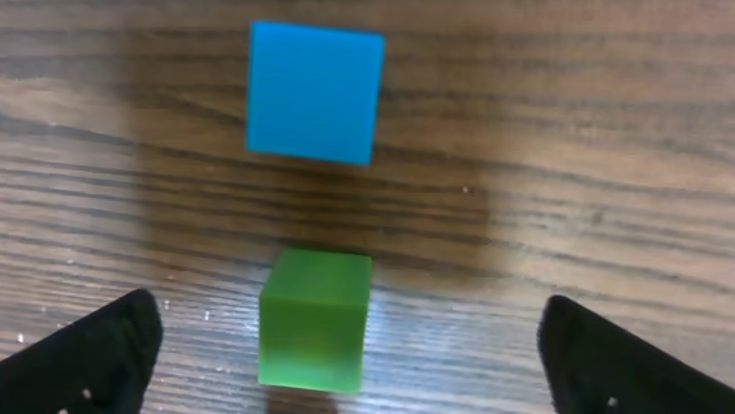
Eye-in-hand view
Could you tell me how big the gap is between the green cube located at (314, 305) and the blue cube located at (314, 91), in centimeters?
3
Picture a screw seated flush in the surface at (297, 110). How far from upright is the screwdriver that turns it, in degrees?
3
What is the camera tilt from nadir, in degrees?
18
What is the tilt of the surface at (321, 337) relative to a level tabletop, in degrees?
0
